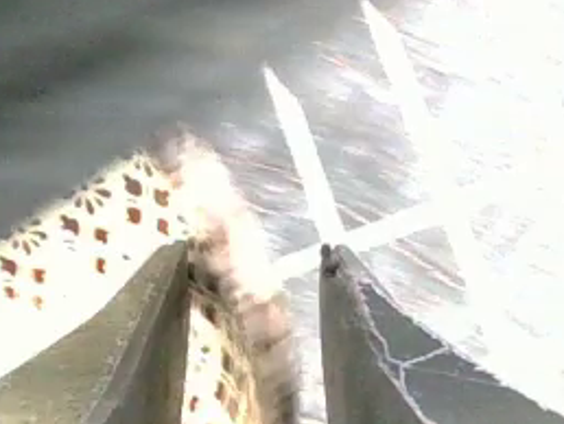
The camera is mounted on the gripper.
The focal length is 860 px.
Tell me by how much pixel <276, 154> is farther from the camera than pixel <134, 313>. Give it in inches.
4.8 inches

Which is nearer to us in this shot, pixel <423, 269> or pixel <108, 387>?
Pixel <108, 387>

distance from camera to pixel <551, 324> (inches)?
8.6 inches

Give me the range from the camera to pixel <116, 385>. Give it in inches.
3.4 inches

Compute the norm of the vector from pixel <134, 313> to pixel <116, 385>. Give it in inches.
0.9 inches

